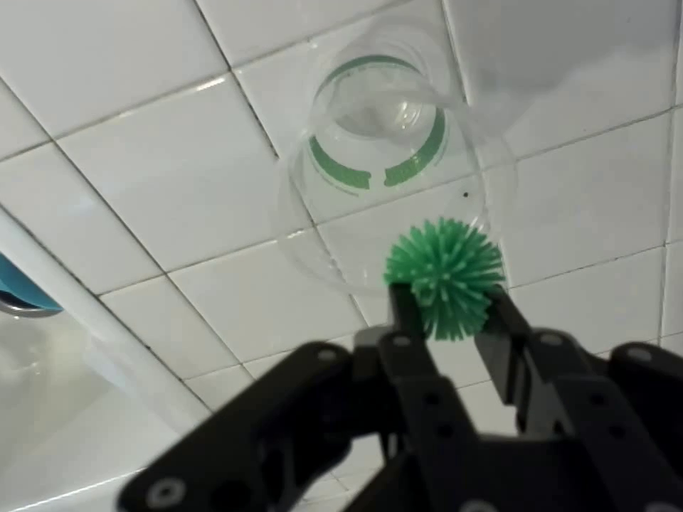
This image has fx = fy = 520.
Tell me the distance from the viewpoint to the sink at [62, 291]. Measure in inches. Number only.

14.6

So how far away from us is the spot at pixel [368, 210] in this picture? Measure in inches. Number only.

13.2

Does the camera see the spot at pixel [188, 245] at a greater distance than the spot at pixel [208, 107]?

yes

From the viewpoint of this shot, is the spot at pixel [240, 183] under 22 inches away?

yes

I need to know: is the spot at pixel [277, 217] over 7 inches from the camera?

yes

